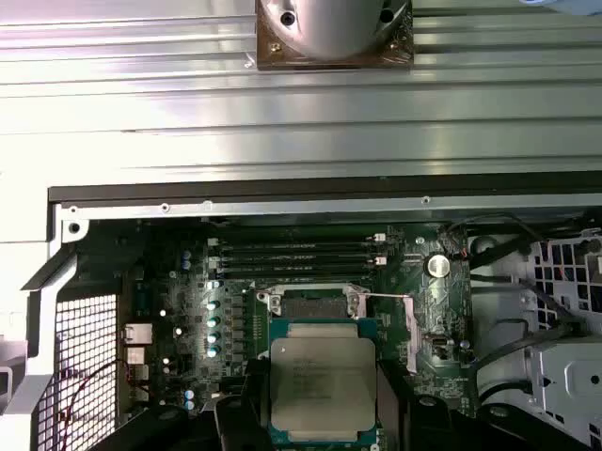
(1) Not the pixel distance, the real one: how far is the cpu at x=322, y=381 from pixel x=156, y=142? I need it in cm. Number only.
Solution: 31.8
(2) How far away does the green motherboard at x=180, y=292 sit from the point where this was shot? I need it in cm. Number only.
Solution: 34.1
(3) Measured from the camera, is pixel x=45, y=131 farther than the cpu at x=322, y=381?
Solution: yes
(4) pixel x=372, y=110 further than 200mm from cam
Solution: yes
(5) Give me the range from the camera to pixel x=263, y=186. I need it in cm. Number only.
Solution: 19.7
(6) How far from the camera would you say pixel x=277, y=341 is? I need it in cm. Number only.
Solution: 15.4
